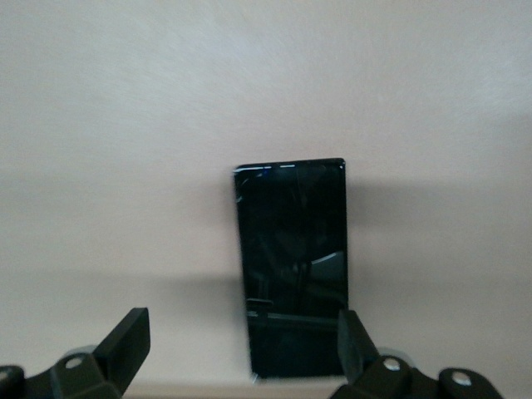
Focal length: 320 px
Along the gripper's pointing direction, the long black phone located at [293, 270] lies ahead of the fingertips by 0.05 metres.
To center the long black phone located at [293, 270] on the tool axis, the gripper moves 0.03 metres to the right and 0.01 metres up.
